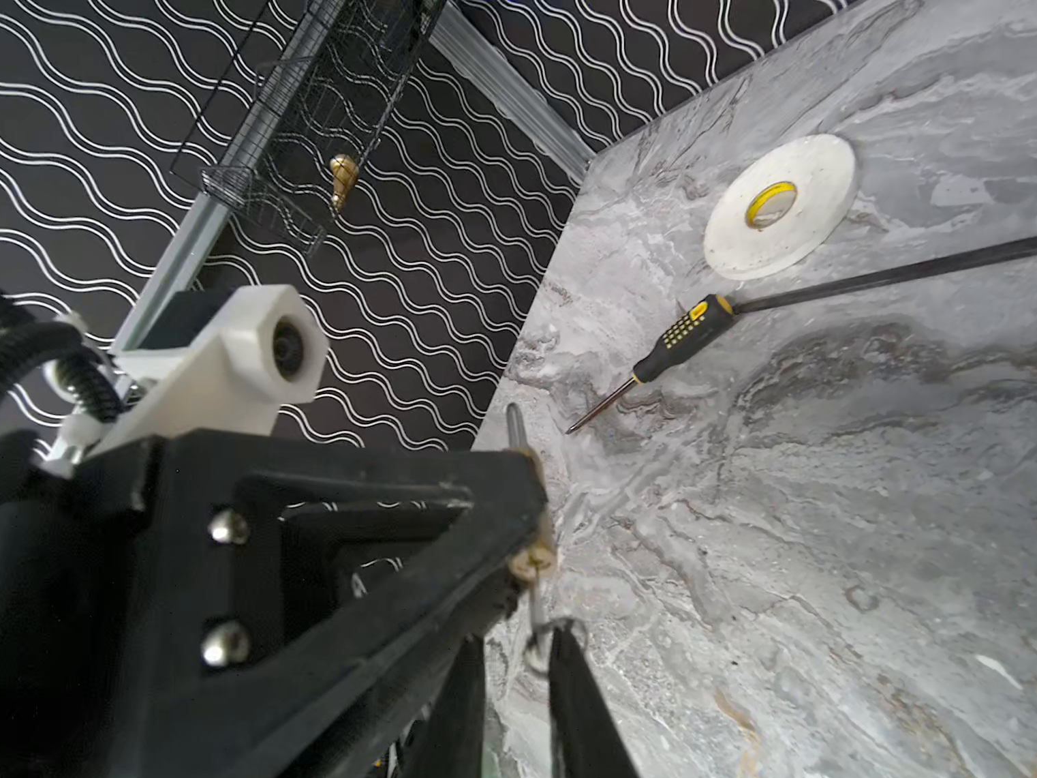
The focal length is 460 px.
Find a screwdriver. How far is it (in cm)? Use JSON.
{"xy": [710, 316], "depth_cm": 35.5}
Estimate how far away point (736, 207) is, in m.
0.402
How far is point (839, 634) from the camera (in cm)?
23.4
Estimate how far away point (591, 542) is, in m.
0.391
